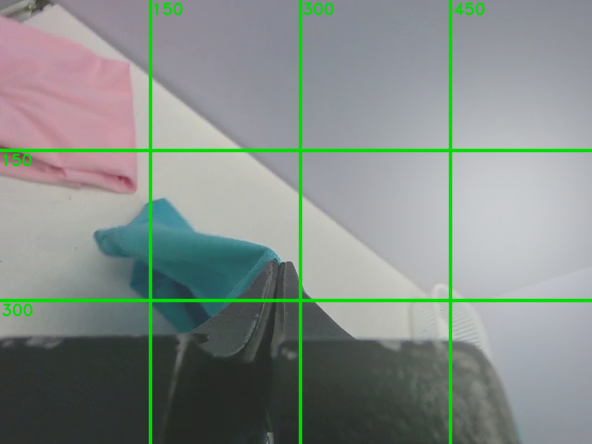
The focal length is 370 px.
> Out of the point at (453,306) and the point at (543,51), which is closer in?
The point at (543,51).
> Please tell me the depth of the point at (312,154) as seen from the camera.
About 73.5 cm.
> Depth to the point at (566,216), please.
About 74.0 cm.
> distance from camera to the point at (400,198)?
About 78.1 cm.
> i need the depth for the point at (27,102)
About 44.4 cm.
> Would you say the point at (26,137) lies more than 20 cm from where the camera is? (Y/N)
Y.
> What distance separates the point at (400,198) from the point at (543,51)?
About 35.0 cm.
